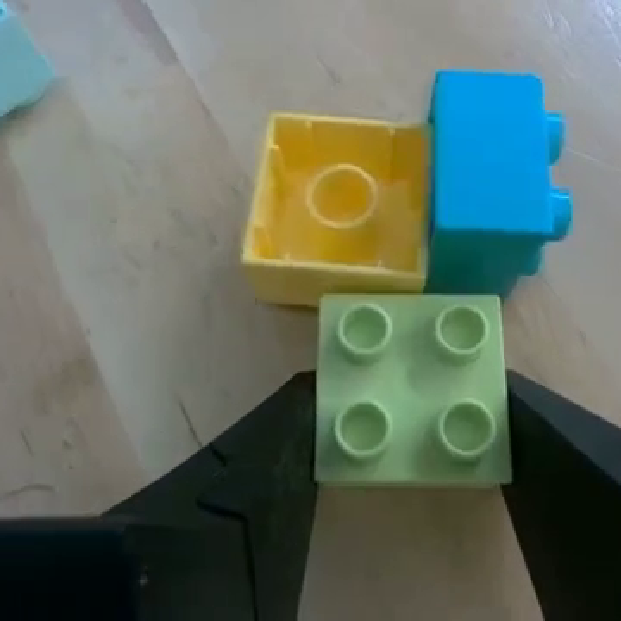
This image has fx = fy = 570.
Question: What's the distance between the yellow block at [337, 223] and the small blue block at [501, 213]? Roughly is fine.
Answer: around 3 centimetres

Question: With the gripper opened to 2 centimetres, will the light green block at [409, 371] fit between the fingers? Answer yes or no.
Answer: no

Question: The light green block at [409, 371] is how far from the camera? Roughly is fine.
Answer: around 9 centimetres

